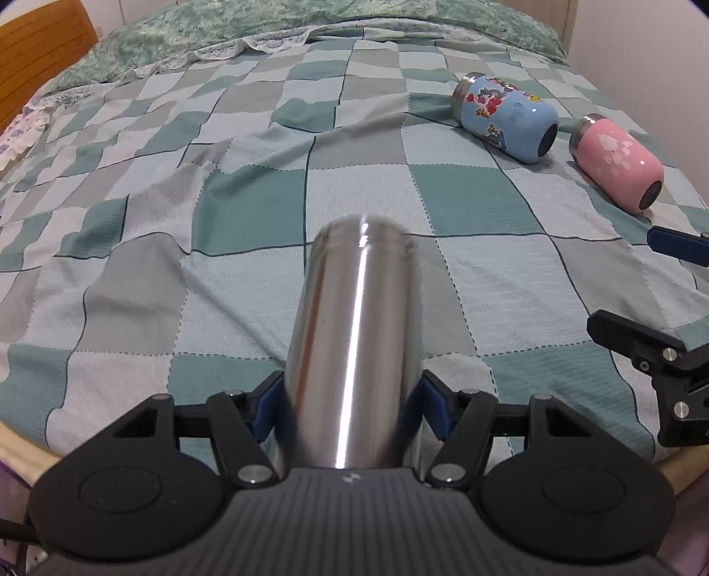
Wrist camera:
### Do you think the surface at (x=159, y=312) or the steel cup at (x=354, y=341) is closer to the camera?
the steel cup at (x=354, y=341)

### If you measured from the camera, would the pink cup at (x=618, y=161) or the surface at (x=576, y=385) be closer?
the surface at (x=576, y=385)

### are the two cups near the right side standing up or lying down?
lying on their sides

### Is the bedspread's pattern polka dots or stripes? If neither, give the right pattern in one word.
Checkered

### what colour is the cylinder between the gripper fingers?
It's a shiny silver.

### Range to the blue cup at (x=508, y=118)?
287 millimetres

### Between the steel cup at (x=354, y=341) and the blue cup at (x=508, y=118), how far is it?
310 millimetres

